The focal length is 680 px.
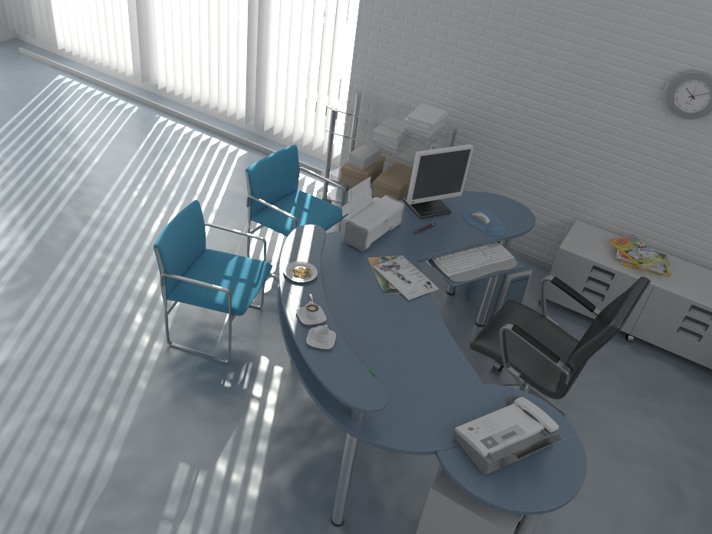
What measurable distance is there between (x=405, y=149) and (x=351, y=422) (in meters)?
2.59

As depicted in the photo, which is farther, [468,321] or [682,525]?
[468,321]

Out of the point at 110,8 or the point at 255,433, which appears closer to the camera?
the point at 255,433

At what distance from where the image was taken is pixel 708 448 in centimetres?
384

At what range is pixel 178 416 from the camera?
3.57 metres

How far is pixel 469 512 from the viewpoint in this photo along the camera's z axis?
2.65 metres

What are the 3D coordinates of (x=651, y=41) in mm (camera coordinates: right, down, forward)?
(1729, -1316, 3990)

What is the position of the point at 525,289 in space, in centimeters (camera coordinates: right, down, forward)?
(108, 14, 434)

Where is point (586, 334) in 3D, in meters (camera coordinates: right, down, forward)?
(1.17, 0.34, 3.47)

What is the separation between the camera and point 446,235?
3.86 meters

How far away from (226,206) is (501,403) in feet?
9.78

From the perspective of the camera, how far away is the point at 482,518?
262 cm

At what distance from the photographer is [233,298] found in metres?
3.75

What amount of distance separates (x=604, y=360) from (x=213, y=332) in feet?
8.05

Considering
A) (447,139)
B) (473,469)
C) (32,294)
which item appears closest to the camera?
(473,469)

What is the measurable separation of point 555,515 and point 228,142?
4.08m

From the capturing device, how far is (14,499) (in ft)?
10.1

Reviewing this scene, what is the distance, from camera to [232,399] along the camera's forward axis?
3707mm

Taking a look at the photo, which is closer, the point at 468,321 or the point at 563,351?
the point at 563,351

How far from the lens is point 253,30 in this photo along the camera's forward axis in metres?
5.51

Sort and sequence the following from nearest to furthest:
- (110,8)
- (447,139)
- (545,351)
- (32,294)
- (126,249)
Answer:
(545,351)
(32,294)
(126,249)
(447,139)
(110,8)

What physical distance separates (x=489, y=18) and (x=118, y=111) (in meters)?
3.51

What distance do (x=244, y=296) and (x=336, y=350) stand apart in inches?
43.7
